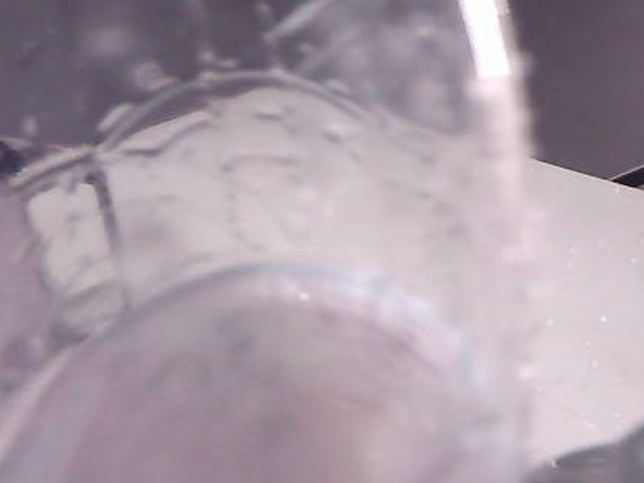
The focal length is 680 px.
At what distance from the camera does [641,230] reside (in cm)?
34.4

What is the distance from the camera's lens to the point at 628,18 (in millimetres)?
1752

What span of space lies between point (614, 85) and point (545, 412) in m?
1.807

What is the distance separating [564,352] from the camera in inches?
10.80

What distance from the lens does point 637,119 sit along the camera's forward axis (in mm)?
1949

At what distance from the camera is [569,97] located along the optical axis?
1.766 m

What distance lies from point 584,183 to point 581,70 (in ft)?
4.921

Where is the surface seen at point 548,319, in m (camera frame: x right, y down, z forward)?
(0.099, 0.034, 0.294)

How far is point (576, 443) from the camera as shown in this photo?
23.4 cm

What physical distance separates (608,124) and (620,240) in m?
1.717

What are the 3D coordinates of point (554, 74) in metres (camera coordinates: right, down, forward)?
(0.586, -0.421, 1.701)

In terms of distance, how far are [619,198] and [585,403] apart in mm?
166

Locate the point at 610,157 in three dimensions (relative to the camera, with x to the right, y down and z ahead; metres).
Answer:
(0.841, -0.245, 1.958)

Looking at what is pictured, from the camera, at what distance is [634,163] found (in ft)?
6.648

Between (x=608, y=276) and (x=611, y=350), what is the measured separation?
54mm

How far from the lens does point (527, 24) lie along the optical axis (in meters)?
1.585

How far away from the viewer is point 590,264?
1.065ft
